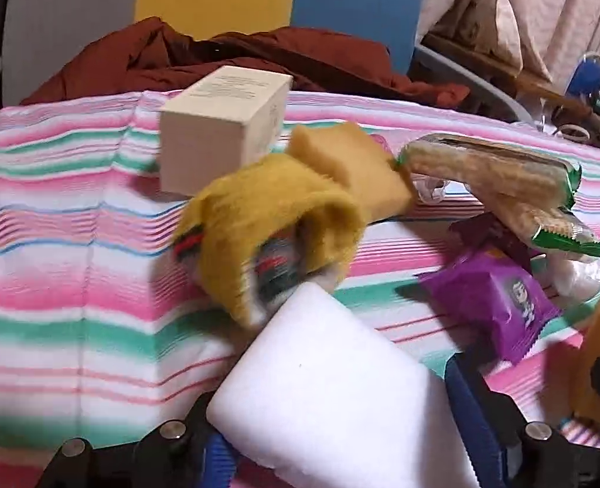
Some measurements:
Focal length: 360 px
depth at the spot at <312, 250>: 0.13 metres
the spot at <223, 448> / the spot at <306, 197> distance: 0.08 metres
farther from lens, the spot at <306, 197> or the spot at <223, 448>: the spot at <306, 197>
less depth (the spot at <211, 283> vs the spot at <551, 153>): the spot at <211, 283>
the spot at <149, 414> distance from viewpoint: 0.11 metres
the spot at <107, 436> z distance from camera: 0.10 metres
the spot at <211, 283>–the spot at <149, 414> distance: 0.05 metres
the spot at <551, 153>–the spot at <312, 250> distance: 0.45 metres
